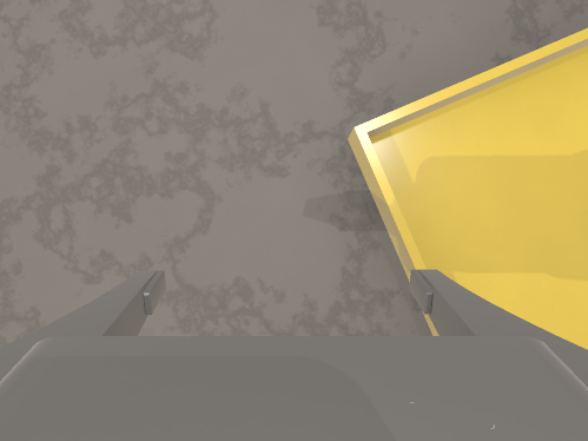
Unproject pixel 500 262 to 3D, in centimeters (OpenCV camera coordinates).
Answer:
(10.6, 2.2, 24.4)

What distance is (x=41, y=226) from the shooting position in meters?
0.247

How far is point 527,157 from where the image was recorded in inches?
9.66

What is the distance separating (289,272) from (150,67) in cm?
13.4

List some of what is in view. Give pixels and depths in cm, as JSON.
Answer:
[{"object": "tray", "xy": [536, 186], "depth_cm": 24.5}]

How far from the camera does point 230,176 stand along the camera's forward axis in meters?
0.248

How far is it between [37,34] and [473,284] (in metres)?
0.271

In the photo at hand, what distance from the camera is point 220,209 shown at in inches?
9.73

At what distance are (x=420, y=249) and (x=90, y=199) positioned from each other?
17.8 centimetres

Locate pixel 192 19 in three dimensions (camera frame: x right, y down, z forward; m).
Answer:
(-0.055, -0.110, 0.251)

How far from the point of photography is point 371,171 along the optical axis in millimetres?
225

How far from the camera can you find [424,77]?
0.250 metres

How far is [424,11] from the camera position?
25.1cm

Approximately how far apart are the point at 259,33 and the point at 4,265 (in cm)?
18.7

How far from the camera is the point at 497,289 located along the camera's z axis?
0.797 ft
